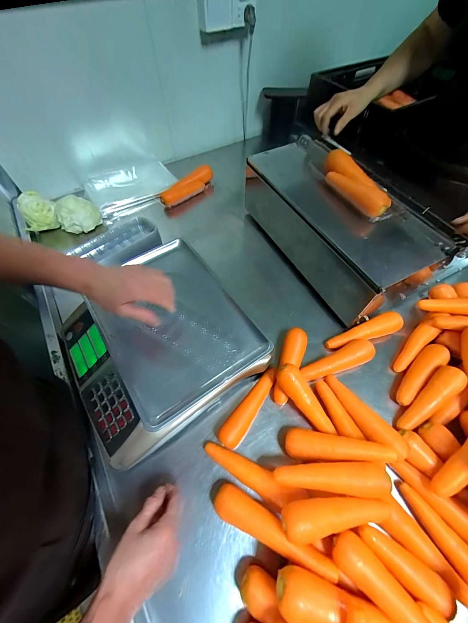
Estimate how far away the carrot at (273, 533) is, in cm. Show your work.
Endpoints: (216, 494), (340, 577)
Real size ~ 22.2 cm
Size in pixels = sqrt((340 - 216)**2 + (577 - 494)**2) = 149 px
Focal length ~ 250 px
Depth = focal length * real size / size in pixels = 250 * 22.2 / 149 = 37.2 cm
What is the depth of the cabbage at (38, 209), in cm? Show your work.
Endpoints: (28, 191), (39, 232)
Real size ~ 11.9 cm
Size in pixels = sqrt((39 - 28)**2 + (232 - 191)**2) = 42 px
Depth = focal length * real size / size in pixels = 250 * 11.9 / 42 = 70.8 cm
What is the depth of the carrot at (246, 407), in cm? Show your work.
Endpoints: (275, 372), (220, 443)
Real size ~ 17.1 cm
Size in pixels = sqrt((275 - 220)**2 + (443 - 372)**2) = 90 px
Depth = focal length * real size / size in pixels = 250 * 17.1 / 90 = 47.5 cm
